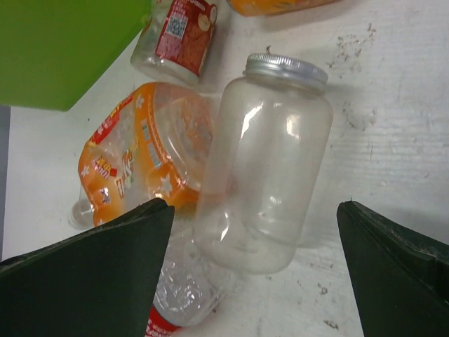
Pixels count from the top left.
1. What's the distance between the gripper's fingertips and the tall lime-green plastic bin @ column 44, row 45? Answer in a sentence.
Measured at the fingertips, my distance to the tall lime-green plastic bin is 29.8 centimeters.
2. How far in front of the tool tip does the orange label @ column 186, row 31 sit along the tool axis, ignoring sideways offset? Answer in a sentence.
The along-axis distance from the fingertips to the orange label @ column 186, row 31 works out to 14.8 centimeters.
3. Where does the orange label @ column 186, row 31 sit laterally compared with the fingertips? Answer in a sentence.
Seen from the wrist camera, the orange label @ column 186, row 31 is offset from the fingertips by 5.3 centimeters to the left.
